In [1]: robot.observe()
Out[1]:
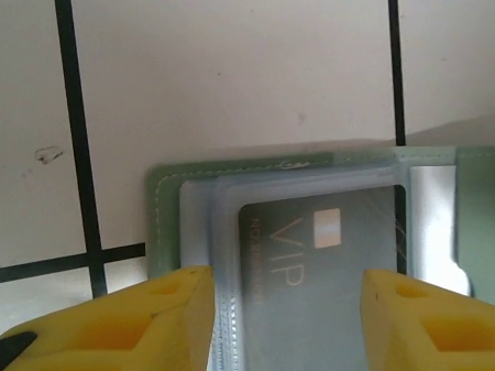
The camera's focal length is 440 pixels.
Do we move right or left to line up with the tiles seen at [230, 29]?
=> Left.
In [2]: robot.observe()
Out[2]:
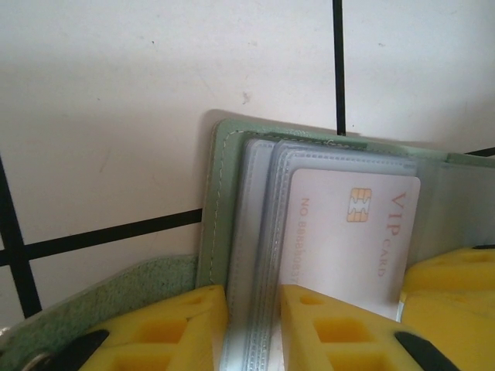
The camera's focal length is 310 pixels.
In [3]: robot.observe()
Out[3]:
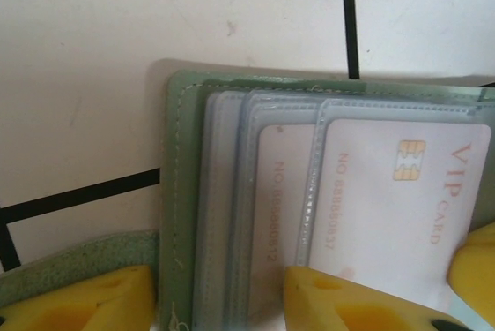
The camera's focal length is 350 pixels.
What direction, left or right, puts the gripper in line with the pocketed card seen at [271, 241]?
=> Right.
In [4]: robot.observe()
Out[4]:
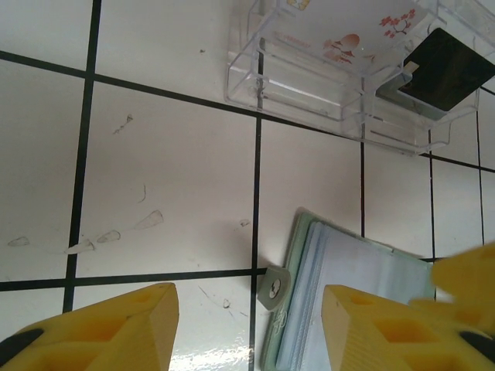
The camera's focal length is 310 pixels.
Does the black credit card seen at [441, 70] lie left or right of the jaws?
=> Right.
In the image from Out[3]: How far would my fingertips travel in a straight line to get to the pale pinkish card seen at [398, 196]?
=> 2 inches.
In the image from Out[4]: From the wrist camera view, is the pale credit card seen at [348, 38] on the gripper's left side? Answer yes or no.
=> No.
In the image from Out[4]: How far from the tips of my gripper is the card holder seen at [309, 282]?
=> 5 inches.
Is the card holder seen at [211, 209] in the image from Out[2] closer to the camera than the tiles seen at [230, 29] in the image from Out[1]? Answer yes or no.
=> Yes.
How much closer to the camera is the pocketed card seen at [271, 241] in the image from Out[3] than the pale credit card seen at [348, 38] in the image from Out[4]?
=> 4 inches.
